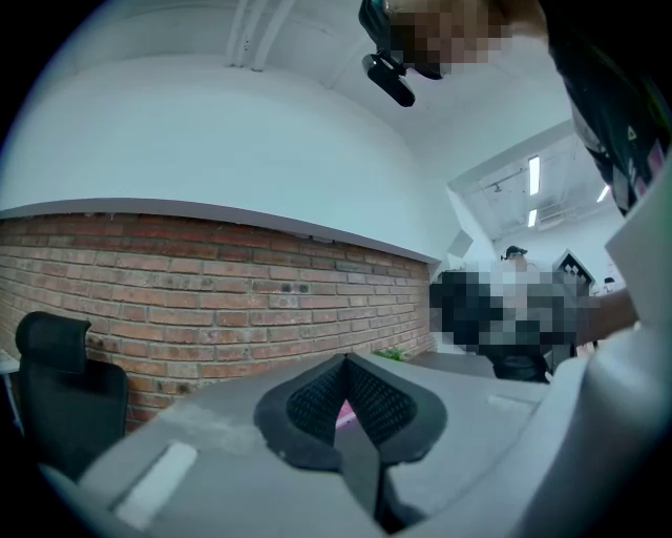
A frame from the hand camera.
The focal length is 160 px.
the spot at 303,298 z-depth: 24.4 inches
the spot at 378,323 / the spot at 228,290 distance: 27.5 inches
camera-to-spot at 311,211 distance: 22.4 inches
estimated 3D distance, the spot at 303,298 to the spot at 221,229: 16.5 inches
measured depth of the spot at 378,323: 31.2 inches
farther from camera (the spot at 221,229 vs the spot at 317,140): the spot at 317,140
